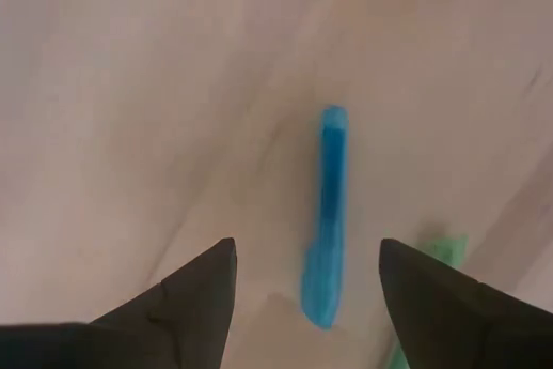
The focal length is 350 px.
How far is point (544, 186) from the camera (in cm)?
14.5
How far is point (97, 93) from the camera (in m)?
0.127
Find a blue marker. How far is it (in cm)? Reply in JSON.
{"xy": [326, 229], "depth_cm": 14.2}
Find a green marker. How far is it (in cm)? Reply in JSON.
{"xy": [452, 250], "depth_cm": 15.0}
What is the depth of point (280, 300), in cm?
15.1
